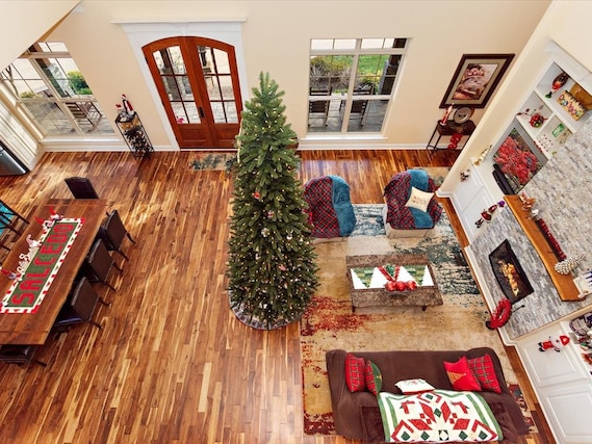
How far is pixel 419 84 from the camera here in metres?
5.19

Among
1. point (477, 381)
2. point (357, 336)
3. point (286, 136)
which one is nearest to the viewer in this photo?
point (286, 136)

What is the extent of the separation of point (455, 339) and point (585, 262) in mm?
1633

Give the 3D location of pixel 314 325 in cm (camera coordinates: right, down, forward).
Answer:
(24, 136, 407)

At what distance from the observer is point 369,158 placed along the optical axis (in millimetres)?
6169

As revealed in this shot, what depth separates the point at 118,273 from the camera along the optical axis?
14.8ft

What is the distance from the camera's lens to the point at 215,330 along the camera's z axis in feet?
13.3

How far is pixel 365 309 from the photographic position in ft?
13.8

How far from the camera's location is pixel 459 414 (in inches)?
116

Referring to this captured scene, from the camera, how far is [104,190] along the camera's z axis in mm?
5580

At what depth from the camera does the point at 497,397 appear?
314 cm

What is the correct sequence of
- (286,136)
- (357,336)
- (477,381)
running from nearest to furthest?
1. (286,136)
2. (477,381)
3. (357,336)

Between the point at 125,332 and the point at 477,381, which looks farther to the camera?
the point at 125,332

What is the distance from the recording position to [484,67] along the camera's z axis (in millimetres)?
4996

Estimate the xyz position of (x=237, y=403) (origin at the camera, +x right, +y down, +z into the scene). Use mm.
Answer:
(-673, 2092, 3554)

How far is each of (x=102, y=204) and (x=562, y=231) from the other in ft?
18.5

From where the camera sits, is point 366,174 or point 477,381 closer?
point 477,381

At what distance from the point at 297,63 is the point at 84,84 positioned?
3.70m

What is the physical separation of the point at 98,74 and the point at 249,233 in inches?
163

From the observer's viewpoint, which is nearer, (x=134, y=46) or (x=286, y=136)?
(x=286, y=136)

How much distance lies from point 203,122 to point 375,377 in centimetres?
496

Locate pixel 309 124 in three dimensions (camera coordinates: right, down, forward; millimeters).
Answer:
(258, -1914, 6099)

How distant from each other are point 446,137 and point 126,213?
6.09 m
